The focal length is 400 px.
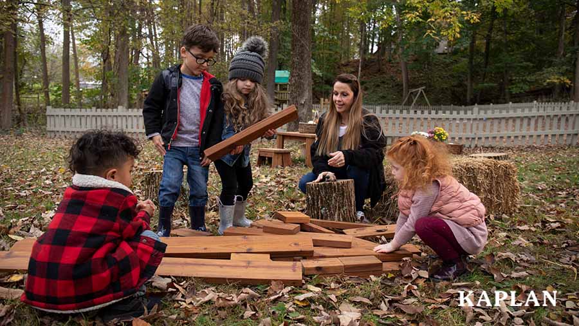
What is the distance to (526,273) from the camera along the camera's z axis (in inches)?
125

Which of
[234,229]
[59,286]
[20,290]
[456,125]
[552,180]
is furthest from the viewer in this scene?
[456,125]

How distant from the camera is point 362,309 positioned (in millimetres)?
2633

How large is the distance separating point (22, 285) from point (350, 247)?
8.30ft

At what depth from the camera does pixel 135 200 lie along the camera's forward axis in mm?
2365

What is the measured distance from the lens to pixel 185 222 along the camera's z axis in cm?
459

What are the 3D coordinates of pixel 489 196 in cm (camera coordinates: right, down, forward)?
(245, 41, 491)

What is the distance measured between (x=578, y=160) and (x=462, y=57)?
21155mm

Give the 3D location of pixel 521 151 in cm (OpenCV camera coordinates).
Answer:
(657, -34, 1137)

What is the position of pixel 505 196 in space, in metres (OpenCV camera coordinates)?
(2.69, 0.42, 4.99)

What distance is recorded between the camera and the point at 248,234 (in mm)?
3662

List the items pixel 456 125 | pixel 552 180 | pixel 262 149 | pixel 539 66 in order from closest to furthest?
pixel 552 180, pixel 262 149, pixel 456 125, pixel 539 66

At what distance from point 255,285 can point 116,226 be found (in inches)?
43.4

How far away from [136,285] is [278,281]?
98 centimetres

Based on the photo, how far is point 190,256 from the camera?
10.6 ft

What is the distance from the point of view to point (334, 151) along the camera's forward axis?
4.57 meters

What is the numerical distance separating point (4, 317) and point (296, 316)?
1.75 metres

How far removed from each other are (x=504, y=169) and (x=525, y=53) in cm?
2217

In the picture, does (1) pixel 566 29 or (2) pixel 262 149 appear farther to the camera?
(1) pixel 566 29

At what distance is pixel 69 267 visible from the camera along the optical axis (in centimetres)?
212

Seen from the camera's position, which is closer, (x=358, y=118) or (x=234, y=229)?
(x=234, y=229)

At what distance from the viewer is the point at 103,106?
19219 millimetres

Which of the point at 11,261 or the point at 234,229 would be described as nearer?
the point at 11,261
